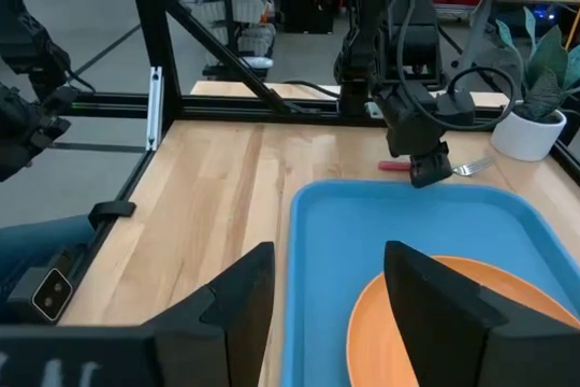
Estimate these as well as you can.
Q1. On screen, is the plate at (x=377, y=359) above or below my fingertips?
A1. below

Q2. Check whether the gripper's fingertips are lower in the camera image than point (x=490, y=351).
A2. no

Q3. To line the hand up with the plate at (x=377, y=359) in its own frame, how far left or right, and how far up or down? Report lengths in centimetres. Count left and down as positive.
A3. -6.9, 21.0

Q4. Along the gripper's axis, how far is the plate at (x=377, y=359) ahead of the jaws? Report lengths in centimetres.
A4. 16.3

